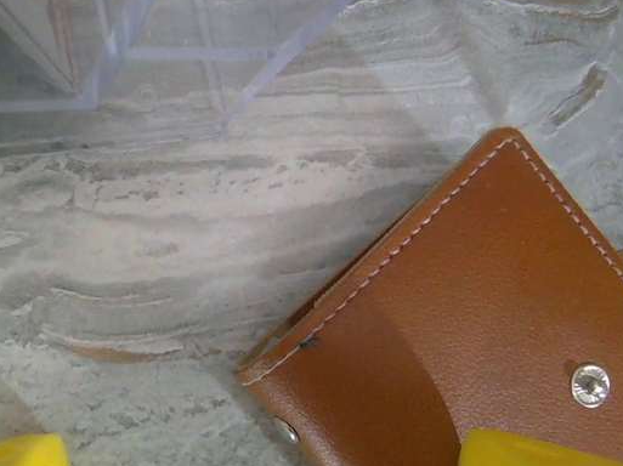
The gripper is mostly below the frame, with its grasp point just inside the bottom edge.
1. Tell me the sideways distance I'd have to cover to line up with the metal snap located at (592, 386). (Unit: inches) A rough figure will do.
3 in to the right
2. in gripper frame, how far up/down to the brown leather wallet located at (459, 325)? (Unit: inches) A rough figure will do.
1 in up
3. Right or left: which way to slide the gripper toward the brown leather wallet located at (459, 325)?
right
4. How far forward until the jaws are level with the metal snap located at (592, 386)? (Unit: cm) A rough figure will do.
1 cm
